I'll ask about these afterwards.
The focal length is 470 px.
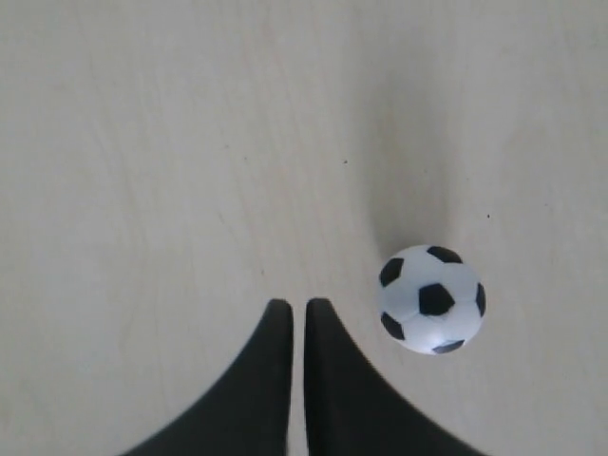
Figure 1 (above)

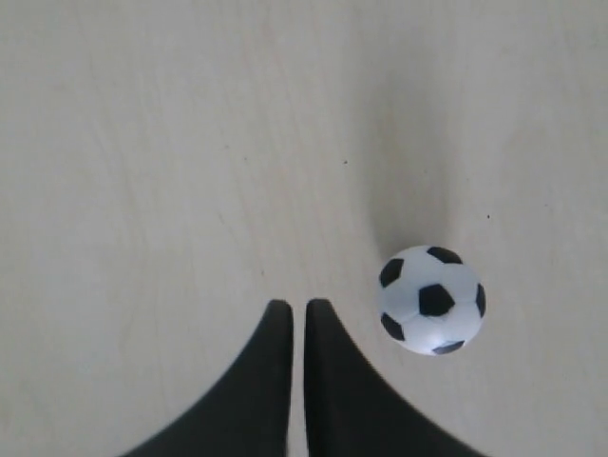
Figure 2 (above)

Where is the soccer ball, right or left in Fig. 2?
right

